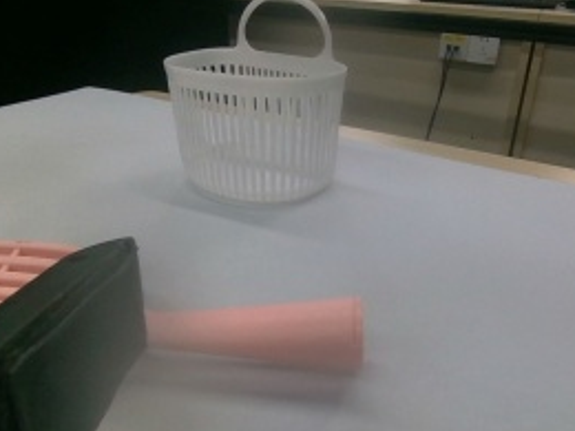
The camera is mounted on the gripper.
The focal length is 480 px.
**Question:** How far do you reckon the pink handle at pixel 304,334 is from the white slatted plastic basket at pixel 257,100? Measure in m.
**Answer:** 0.178 meters

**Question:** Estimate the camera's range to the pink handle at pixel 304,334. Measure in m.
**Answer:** 0.192 meters

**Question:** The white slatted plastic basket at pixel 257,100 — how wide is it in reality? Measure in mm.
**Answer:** 125 millimeters

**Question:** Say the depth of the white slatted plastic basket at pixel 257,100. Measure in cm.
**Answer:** 31.5 centimeters

